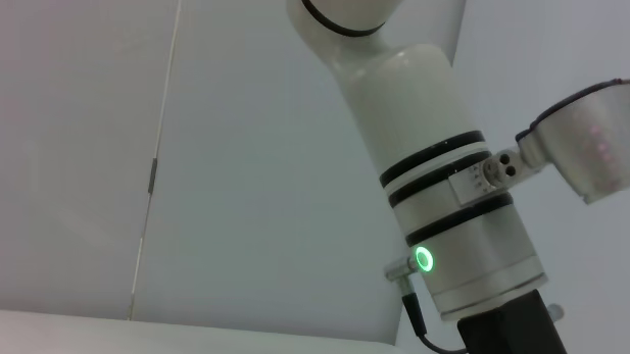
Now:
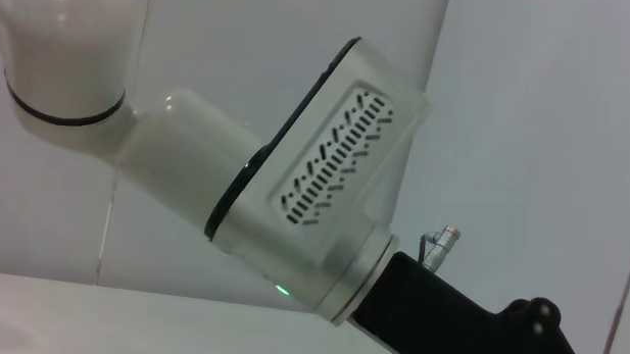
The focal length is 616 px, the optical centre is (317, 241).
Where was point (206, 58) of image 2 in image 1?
[228, 95]
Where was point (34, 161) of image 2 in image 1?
[68, 203]
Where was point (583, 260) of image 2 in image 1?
[610, 276]
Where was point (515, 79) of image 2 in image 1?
[531, 99]
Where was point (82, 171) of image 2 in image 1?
[113, 210]
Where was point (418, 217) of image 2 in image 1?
hidden
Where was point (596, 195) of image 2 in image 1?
[620, 211]
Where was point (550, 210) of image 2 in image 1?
[574, 227]
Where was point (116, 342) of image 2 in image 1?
out of view
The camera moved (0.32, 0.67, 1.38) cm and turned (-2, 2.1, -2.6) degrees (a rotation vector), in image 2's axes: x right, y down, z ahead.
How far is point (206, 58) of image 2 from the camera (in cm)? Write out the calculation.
Match in image 1: (228, 95)
Lens distortion: small
Corrected for the turn = (228, 95) rotated by (2, -2.1, 2.6) degrees = (211, 67)
Parallax in y = 67 - 58 = 9 px, too small to triangulate
Depth by eye ~ 77.0 cm
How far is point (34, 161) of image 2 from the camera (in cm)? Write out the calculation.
Match in image 1: (68, 203)
Lens distortion: small
Corrected for the turn = (68, 203) rotated by (2, -2.1, 2.6) degrees = (43, 169)
Parallax in x = 43 - 34 = 9 px, too small to triangulate
Depth by eye ~ 71.7 cm
